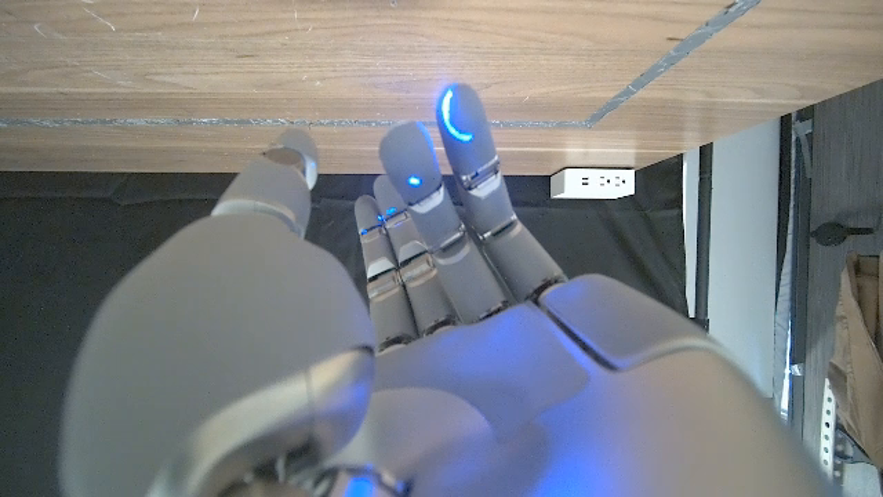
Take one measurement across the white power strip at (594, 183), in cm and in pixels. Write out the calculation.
Real size ≈ 15.3 cm
Endpoints: (551, 183), (633, 183)
Size in pixels = 633 - 551 = 82 px
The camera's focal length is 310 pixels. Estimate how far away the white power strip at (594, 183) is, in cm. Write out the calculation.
Distance = focal length · real size / size in pixels = 310 · 15.3 / 82 = 57.8 cm
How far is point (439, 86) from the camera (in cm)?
29.9
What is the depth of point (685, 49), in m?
0.243
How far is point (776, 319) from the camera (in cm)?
143.6
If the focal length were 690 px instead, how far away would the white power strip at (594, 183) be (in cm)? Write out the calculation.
Distance = focal length · real size / size in pixels = 690 · 15.3 / 82 = 128.7 cm
